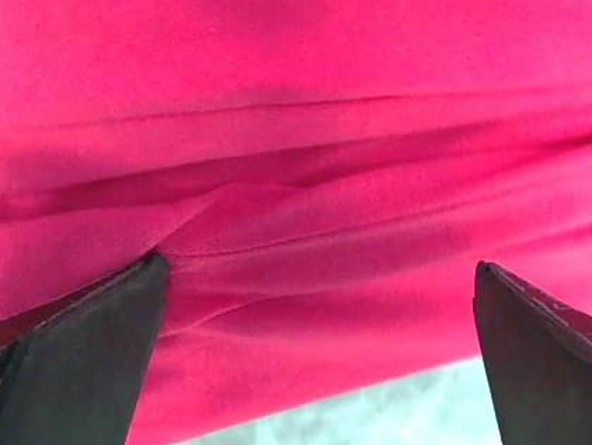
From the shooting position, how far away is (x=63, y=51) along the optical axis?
0.401 feet

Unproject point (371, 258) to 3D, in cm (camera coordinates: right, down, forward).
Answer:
(2.4, 1.1, 17.1)

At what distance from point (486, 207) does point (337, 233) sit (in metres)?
0.055

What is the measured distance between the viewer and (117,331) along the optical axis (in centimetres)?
12.5

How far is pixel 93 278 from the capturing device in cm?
14.8

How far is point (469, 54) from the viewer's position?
15.8cm

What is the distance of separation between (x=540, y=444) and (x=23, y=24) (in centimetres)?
13.3

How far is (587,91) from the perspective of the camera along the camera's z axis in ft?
0.585

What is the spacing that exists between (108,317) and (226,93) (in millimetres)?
60

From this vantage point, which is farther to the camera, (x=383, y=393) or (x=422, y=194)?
(x=383, y=393)

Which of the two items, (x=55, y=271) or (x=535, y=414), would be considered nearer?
(x=535, y=414)

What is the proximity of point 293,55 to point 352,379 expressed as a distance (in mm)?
117

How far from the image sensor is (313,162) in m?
0.156

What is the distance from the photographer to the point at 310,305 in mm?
175

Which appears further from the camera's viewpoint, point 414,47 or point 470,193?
point 470,193

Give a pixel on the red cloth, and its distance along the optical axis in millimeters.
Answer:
(338, 76), 147 millimeters

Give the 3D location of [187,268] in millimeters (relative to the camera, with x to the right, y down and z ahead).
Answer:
(-30, 13, 155)

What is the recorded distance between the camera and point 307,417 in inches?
7.94
